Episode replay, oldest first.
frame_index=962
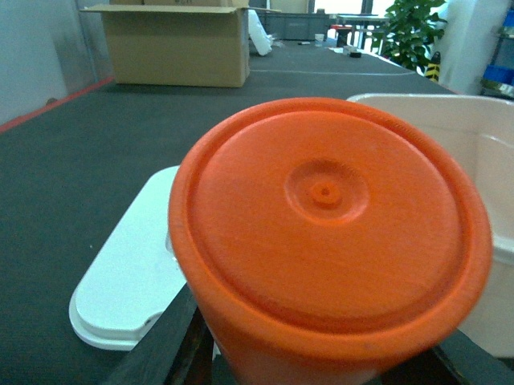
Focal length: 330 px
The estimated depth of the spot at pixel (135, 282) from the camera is thirty-four centimetres.
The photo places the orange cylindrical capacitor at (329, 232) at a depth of six centimetres.
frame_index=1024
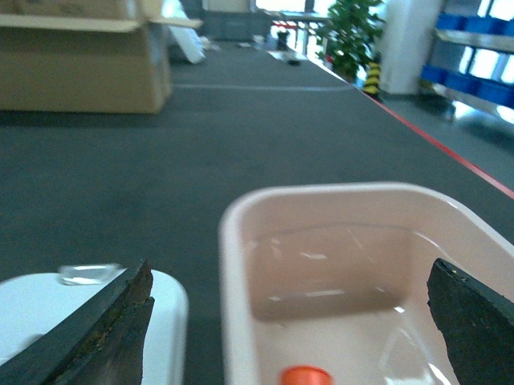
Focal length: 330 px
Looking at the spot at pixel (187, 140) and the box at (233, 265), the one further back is the spot at pixel (187, 140).
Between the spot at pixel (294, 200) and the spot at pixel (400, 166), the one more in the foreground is the spot at pixel (294, 200).
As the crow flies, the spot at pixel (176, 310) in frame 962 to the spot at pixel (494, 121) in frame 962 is fifty centimetres.
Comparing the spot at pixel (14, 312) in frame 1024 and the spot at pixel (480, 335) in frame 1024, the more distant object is the spot at pixel (14, 312) in frame 1024.
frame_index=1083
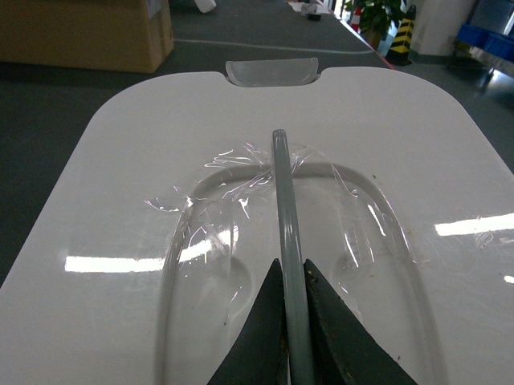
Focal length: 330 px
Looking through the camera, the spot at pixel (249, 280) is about thirteen centimetres away.
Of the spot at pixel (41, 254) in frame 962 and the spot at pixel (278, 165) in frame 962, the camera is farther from the spot at pixel (41, 254) in frame 962.
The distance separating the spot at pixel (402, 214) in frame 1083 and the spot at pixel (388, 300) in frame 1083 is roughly four centimetres.
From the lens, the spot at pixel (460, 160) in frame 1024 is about seventy-eight centimetres away.
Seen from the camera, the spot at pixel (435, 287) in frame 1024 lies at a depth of ten centimetres.
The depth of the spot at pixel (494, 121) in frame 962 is forty-two centimetres.
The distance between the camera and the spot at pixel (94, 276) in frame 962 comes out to thirty-four centimetres.
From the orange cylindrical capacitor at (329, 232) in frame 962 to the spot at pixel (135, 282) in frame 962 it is thirty-three centimetres.
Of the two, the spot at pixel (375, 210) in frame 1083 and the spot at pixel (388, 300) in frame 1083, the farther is the spot at pixel (375, 210) in frame 1083.
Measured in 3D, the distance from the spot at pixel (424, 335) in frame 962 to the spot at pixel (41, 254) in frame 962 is forty-four centimetres.
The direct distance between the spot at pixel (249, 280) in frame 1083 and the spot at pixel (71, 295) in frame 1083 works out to seven centimetres.
